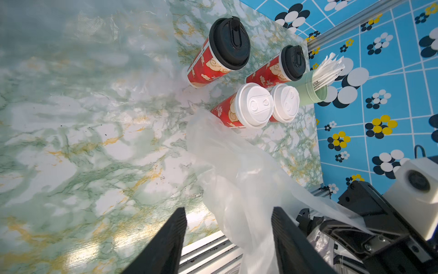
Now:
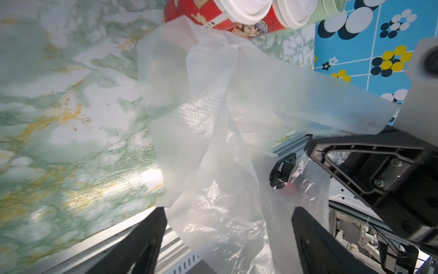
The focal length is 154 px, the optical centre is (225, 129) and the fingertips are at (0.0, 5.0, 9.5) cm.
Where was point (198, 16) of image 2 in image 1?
[231, 124]
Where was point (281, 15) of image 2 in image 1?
[276, 118]
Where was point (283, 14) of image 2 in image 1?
[277, 117]
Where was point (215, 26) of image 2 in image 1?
[240, 127]
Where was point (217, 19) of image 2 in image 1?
[240, 125]
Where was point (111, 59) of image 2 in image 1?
[179, 141]
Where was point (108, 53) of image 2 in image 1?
[178, 138]
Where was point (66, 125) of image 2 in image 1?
[153, 181]
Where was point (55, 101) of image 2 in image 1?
[151, 167]
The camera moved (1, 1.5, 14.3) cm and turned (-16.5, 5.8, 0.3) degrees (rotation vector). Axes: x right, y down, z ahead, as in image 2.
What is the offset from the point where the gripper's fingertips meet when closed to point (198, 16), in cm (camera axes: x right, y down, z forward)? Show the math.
Same point in image 1: (231, 124)
Lens distortion: small, but non-square pixels can throw off triangulation
Estimated depth ~ 18.0 cm
Right of the camera ~ -3.2 cm
Down from the camera ~ -12.4 cm
Offset = (right, down, depth) - fingertips = (-3.2, -12.4, 18.0) - (0.0, 5.0, 9.5) = (-3.2, -17.4, 8.5) cm
Between the fingers? no
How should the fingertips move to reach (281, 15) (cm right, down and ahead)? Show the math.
Same point in image 1: (276, 118)
Lens distortion: small, but non-square pixels can throw off triangulation
Estimated depth ~ 20.9 cm
Right of the camera ~ 7.5 cm
Down from the camera ~ -14.5 cm
Offset = (right, down, depth) - fingertips = (7.5, -14.5, 20.9) - (0.0, 5.0, 9.5) = (7.5, -19.5, 11.4) cm
Between the fingers? no
